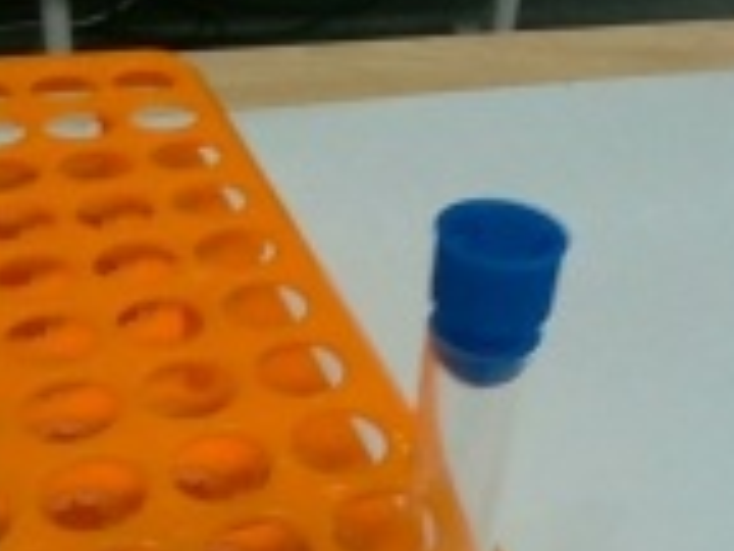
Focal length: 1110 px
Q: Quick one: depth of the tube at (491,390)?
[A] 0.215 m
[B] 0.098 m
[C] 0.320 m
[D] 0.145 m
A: D
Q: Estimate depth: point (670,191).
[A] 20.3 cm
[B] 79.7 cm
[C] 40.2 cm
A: C
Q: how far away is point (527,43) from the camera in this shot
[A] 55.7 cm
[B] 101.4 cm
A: A
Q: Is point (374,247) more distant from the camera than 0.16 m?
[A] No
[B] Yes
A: B
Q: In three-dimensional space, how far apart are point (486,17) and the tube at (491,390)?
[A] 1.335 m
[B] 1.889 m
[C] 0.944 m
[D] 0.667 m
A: B
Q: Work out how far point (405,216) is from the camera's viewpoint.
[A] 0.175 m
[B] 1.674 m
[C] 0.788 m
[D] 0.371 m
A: D
